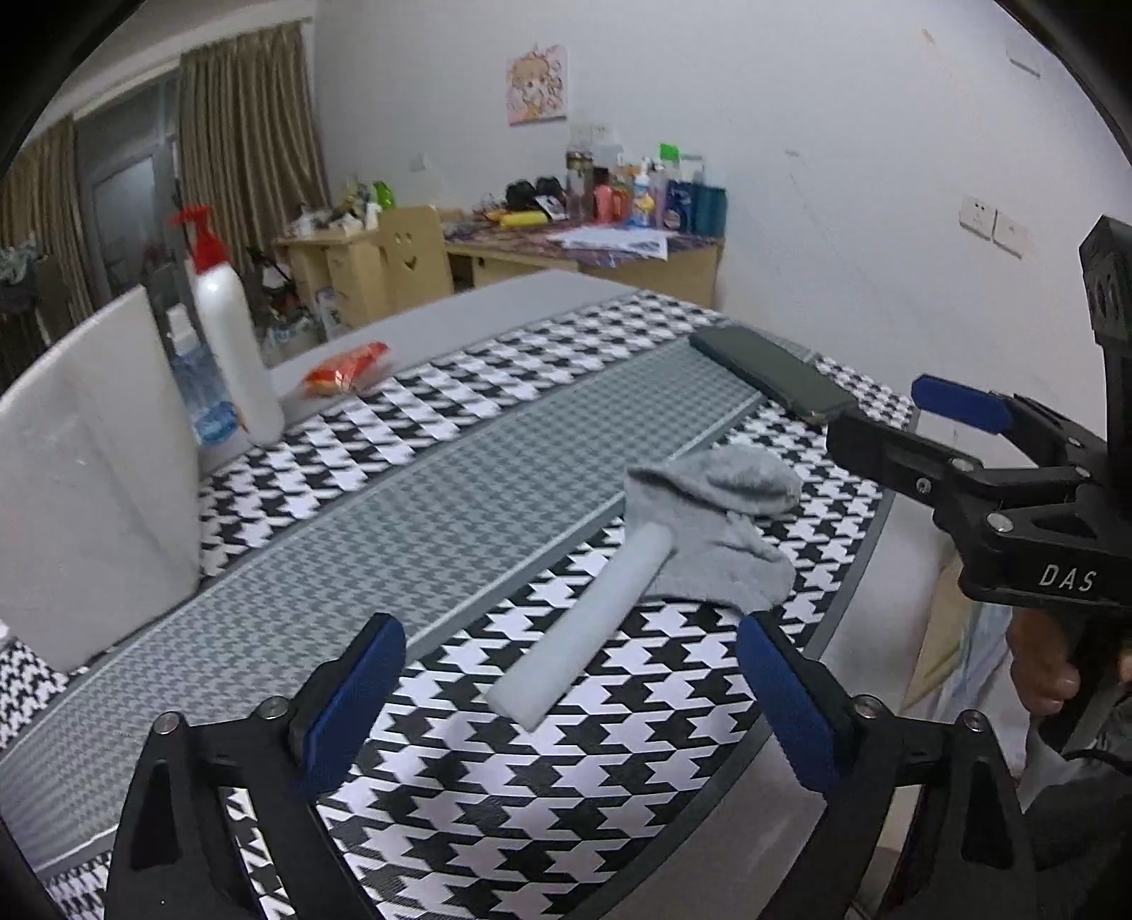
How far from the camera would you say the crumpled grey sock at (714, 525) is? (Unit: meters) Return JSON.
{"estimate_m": 0.211}

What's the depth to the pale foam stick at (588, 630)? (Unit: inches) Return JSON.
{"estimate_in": 6.5}

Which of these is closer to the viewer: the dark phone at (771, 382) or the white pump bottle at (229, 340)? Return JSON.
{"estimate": "white pump bottle"}

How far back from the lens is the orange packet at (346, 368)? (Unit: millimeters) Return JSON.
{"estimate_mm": 322}

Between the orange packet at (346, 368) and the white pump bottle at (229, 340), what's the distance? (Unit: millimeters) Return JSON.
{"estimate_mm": 113}

